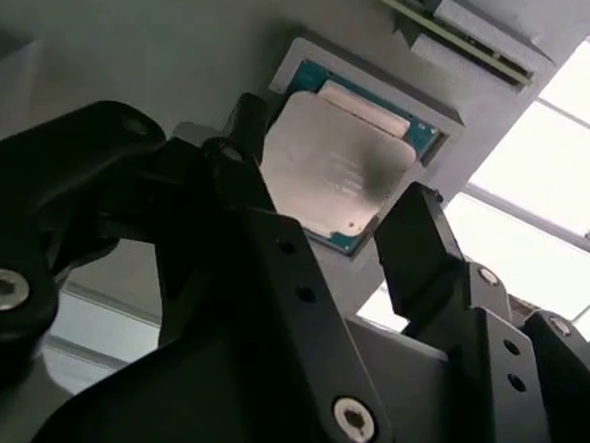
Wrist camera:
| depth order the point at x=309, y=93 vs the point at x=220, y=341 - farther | the point at x=309, y=93 |
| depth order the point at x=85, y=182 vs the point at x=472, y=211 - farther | the point at x=472, y=211 |
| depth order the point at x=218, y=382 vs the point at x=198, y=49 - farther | the point at x=198, y=49 |
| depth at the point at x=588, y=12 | 143mm |
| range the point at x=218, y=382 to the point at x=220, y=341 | 7mm |
